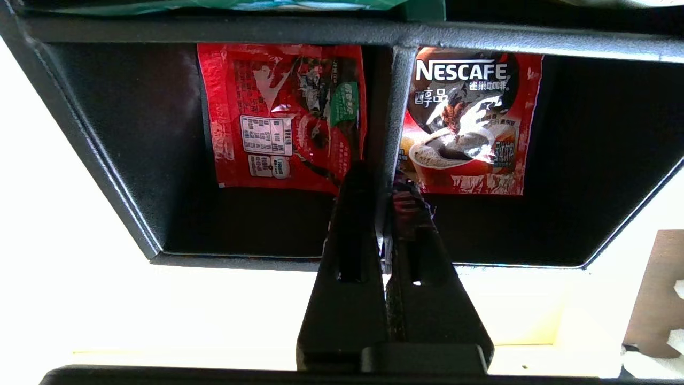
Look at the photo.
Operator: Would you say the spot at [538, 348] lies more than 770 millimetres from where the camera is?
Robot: No.
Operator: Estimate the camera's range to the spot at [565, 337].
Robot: About 379 millimetres.
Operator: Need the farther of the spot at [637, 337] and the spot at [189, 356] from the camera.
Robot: The spot at [637, 337].
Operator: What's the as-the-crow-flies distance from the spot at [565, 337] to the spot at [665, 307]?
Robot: About 561 millimetres.
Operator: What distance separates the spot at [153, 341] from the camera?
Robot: About 373 millimetres.
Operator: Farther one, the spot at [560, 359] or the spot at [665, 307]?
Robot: The spot at [665, 307].
